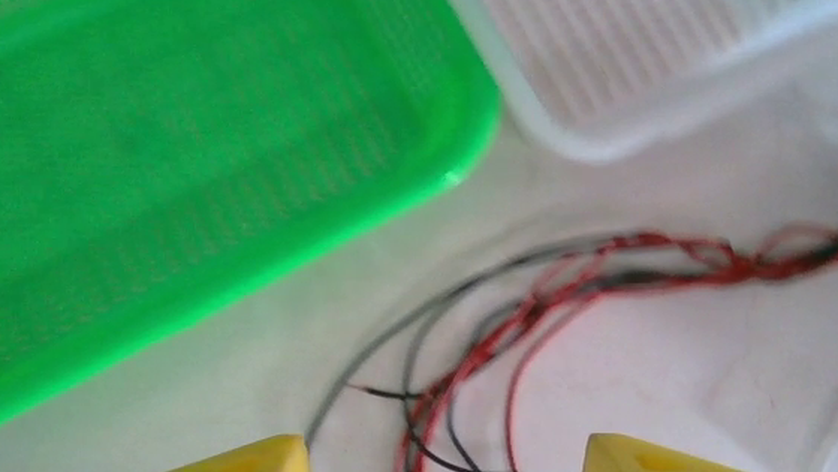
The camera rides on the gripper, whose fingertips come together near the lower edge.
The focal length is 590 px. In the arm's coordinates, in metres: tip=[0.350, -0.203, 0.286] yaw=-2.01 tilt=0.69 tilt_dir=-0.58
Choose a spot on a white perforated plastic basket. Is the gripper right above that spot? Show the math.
White perforated plastic basket: pixel (626, 14)
Where the gripper would land: (398, 408)
Error right in the image ≈ 0.156 m
Error up in the image ≈ 0.260 m
Image right, in the arm's axes = (cos(yaw), sin(yaw)) = (cos(-2.01), sin(-2.01)) = (-0.425, -0.905)
Image up, in the arm's axes = (-sin(yaw), cos(yaw)) = (0.905, -0.425)
Move = error right · image right + error up · image up = 0.156 · (-0.425, -0.905) + 0.260 · (0.905, -0.425) = (0.169, -0.252) m
New position = tip + move = (0.350, -0.203) + (0.169, -0.252) = (0.519, -0.455) m
Distance to move = √(0.169² + (-0.252)²) = 0.303 m
Lined up (within 0.02 m)? 0.303 ≥ 0.02, so no
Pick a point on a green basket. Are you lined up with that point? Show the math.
Green basket: pixel (214, 78)
Where the gripper would land: (398, 408)
Error right in the image ≈ -0.118 m
Error up in the image ≈ 0.203 m
Image right, in the arm's axes = (cos(yaw), sin(yaw)) = (cos(-2.01), sin(-2.01)) = (-0.425, -0.905)
Image up, in the arm's axes = (-sin(yaw), cos(yaw)) = (0.905, -0.425)
Move = error right · image right + error up · image up = -0.118 · (-0.425, -0.905) + 0.203 · (0.905, -0.425) = (0.234, 0.021) m
New position = tip + move = (0.350, -0.203) + (0.234, 0.021) = (0.584, -0.182) m
Distance to move = √(0.234² + 0.021²) = 0.235 m
Lined up (within 0.02 m)? 0.235 ≥ 0.02, so no
